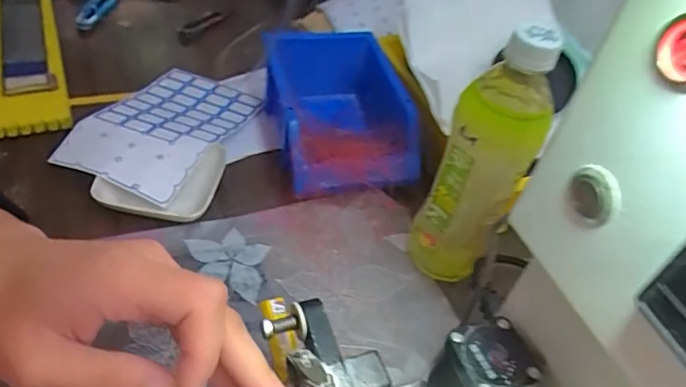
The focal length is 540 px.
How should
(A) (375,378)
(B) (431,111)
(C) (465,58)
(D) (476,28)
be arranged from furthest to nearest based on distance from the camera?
(C) (465,58) > (D) (476,28) > (B) (431,111) > (A) (375,378)

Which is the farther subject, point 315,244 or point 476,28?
point 476,28

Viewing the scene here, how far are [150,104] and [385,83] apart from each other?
0.806 ft

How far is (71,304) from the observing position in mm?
206

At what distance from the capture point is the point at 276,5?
683 millimetres

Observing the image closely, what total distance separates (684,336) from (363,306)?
29.8 cm

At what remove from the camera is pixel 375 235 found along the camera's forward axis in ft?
1.655

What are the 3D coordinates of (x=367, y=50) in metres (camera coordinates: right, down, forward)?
(0.026, -0.155, 0.583)

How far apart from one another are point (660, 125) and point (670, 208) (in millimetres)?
27

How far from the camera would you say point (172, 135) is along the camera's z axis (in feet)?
1.674

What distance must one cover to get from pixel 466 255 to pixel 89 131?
0.356 metres

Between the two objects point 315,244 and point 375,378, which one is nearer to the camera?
point 375,378

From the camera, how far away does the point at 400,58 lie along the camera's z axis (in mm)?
574

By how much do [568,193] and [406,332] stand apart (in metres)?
0.250

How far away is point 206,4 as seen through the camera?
726 millimetres

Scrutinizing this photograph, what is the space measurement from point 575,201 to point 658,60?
0.061 metres

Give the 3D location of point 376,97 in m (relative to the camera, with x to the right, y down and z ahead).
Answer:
(0.037, -0.107, 0.595)

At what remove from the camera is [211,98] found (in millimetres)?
589

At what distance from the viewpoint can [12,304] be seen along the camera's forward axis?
21.2cm

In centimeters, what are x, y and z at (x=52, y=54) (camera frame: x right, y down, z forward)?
(-31.3, -15.0, 57.8)

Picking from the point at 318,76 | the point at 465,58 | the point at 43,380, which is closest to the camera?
the point at 43,380

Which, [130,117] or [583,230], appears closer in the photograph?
[583,230]

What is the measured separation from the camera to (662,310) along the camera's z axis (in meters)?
0.172
